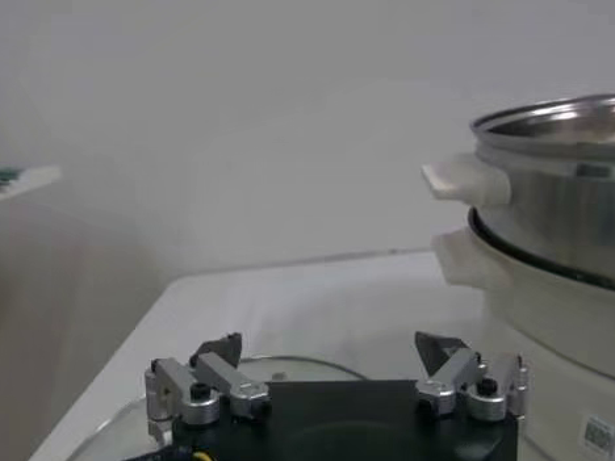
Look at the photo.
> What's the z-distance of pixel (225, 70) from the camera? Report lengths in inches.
I'd estimate 23.7 inches.
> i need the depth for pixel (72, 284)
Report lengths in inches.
Around 28.7 inches.
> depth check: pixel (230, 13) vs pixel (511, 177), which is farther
Farther: pixel (230, 13)
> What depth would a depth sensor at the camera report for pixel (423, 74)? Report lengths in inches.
Around 23.2 inches.
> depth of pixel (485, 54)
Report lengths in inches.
Looks like 22.7 inches.
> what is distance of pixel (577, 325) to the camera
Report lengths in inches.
Roughly 9.2 inches from the viewpoint.
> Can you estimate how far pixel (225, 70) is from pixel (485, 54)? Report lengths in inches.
Best guess: 13.9 inches.
